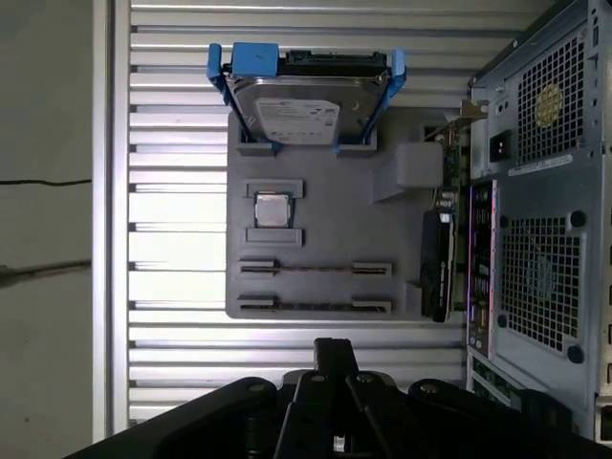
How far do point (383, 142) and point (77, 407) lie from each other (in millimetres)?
1241

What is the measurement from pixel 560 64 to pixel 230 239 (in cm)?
30.1

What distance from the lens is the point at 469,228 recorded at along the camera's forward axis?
1.209 feet

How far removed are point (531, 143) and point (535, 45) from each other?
7.2cm

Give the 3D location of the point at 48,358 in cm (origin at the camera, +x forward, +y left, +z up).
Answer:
(113.4, 78.5, -37.7)

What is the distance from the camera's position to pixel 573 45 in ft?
0.827

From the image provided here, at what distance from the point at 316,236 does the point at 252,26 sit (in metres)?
0.221

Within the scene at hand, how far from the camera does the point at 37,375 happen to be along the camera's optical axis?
113.7 cm

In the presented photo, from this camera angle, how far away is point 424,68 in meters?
0.378

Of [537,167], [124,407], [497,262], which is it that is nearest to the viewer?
[537,167]

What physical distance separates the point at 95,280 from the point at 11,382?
43.78 inches

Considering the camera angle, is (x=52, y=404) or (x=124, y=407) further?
(x=52, y=404)

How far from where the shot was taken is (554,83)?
27.1cm

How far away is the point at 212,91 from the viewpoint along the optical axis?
37.7 centimetres

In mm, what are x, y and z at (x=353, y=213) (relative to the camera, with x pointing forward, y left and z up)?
(371, -45, 20)

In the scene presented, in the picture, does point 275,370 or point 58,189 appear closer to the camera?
point 275,370

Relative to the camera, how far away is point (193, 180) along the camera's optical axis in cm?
37.7

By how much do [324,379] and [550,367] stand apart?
0.699 ft

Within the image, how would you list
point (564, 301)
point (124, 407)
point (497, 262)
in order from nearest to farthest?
1. point (564, 301)
2. point (497, 262)
3. point (124, 407)

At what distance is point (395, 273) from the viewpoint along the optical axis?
37.1 cm

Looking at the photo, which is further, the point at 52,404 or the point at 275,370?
the point at 52,404

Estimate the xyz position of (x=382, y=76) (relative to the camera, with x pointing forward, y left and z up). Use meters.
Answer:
(0.223, -0.045, 0.093)

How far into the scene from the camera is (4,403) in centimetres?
114.9
